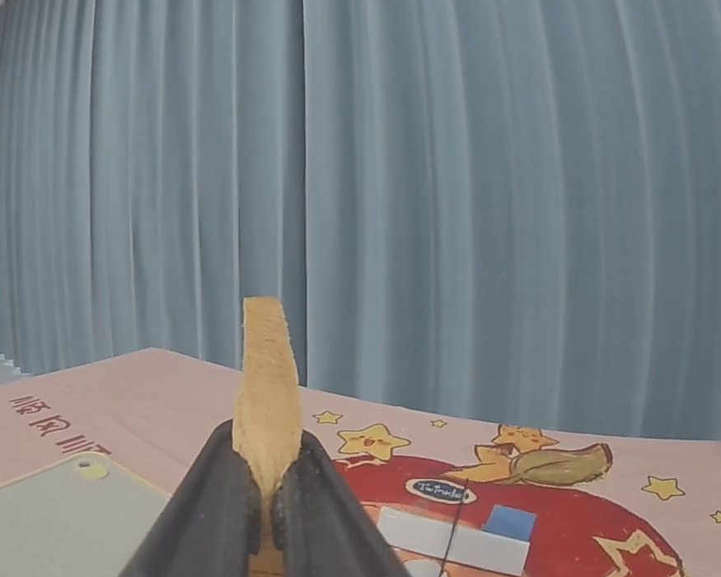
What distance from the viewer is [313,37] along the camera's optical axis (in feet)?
3.419

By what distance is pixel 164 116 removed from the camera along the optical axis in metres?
1.358

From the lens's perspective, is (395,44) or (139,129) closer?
(395,44)

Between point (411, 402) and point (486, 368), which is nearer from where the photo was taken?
point (486, 368)

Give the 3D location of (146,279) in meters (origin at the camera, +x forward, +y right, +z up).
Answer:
(1.548, -0.832, 0.013)

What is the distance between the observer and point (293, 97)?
3.649 feet

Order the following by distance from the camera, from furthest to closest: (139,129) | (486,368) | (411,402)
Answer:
(139,129) → (411,402) → (486,368)

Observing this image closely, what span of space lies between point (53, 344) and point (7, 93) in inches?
70.50

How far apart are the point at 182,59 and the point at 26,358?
2.156 metres

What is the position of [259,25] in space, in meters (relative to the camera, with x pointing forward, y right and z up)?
(1.139, -0.288, 0.809)

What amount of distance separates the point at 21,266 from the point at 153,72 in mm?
1624

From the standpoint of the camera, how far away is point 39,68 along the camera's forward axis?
182.0 cm

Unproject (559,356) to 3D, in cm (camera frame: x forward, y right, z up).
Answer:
(94.3, 44.1, -15.7)

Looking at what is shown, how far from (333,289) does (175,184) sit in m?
0.745

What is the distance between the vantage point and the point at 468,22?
0.899 metres

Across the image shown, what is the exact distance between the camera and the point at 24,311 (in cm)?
214.0

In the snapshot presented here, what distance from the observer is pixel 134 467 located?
1.313 feet

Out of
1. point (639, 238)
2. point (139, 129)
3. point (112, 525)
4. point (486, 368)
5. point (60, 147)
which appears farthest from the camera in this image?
point (60, 147)

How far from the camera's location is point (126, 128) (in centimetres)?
149.6

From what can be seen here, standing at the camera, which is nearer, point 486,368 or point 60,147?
point 486,368

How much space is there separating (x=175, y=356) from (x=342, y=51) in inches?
35.03

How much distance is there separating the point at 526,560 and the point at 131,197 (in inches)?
66.87

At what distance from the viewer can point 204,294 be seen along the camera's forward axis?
1389 mm
